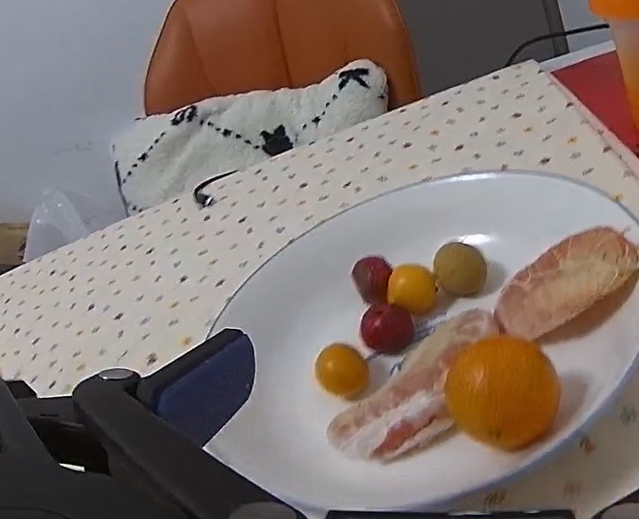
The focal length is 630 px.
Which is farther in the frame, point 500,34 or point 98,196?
point 98,196

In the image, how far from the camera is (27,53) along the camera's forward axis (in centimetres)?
158.0

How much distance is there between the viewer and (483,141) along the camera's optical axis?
427 millimetres

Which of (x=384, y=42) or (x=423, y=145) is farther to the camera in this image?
(x=384, y=42)

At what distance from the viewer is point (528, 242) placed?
285mm

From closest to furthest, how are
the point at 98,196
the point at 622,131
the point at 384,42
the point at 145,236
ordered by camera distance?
the point at 622,131, the point at 145,236, the point at 384,42, the point at 98,196

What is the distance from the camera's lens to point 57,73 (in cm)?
161.5

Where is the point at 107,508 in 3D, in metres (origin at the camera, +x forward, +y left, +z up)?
(0.061, 0.023, -0.026)

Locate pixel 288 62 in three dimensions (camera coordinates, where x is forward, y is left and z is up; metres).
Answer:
(0.937, 0.054, 0.297)

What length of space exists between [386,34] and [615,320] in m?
0.640

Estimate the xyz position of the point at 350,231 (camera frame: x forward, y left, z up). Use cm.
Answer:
(33.2, -1.6, 1.4)

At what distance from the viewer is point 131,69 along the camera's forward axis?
1.627 metres

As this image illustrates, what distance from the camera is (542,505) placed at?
0.194 metres

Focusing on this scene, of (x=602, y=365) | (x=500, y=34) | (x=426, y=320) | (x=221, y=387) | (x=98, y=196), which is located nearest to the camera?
(x=221, y=387)

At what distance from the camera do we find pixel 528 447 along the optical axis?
0.202 metres

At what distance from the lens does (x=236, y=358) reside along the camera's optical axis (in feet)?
0.414

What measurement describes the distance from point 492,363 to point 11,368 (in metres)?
0.372

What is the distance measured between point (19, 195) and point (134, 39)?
605mm

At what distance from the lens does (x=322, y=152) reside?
52.2cm

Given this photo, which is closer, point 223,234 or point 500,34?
point 223,234

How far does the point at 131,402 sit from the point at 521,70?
0.487 meters

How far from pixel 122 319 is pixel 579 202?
0.997 ft

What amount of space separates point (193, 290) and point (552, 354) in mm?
249
